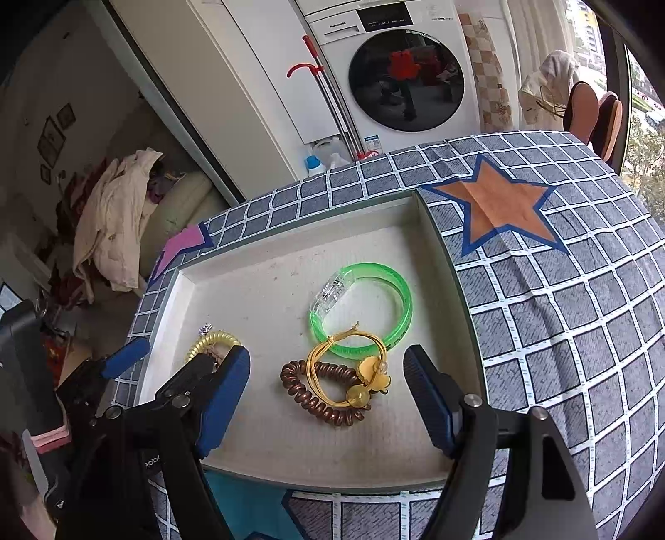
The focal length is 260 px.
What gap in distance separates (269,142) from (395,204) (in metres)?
0.80

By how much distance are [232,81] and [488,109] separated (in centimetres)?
110.1

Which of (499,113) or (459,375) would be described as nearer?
(459,375)

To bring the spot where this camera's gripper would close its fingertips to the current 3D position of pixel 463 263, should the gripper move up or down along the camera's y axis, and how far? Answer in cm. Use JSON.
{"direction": "up", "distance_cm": 5.3}

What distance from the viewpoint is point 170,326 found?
0.26 meters

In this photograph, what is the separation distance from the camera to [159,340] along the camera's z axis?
9.33 inches

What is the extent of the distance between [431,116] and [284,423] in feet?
3.92

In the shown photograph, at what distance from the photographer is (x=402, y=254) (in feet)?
0.68

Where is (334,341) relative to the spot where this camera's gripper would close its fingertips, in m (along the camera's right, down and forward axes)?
(0.005, 0.001, 0.033)

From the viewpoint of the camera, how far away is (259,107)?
2.391 ft

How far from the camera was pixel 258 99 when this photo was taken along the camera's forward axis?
28.84 inches

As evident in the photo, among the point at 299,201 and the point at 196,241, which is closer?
the point at 299,201

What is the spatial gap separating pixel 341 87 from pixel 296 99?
21.9cm

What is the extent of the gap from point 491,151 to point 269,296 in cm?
31.2

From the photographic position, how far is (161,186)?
0.88 m

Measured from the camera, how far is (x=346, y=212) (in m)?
0.22

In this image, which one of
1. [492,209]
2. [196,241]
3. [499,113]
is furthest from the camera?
[499,113]

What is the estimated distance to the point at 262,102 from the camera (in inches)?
30.27

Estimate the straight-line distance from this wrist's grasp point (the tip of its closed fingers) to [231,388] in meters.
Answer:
0.06

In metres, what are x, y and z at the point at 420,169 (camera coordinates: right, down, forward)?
(0.113, -0.135, 0.267)

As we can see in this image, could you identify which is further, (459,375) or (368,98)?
(368,98)

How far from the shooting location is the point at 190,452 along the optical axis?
50 mm

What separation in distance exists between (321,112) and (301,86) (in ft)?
0.53

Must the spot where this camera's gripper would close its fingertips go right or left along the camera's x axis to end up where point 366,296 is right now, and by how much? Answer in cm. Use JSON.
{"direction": "right", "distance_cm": 3.1}

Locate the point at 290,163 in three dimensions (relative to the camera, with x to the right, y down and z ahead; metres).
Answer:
(-0.138, -0.478, 0.931)

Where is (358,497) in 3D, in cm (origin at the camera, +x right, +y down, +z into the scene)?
(2.0, 13.2, 11.6)

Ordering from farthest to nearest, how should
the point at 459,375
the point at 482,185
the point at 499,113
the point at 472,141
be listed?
the point at 499,113 → the point at 472,141 → the point at 482,185 → the point at 459,375
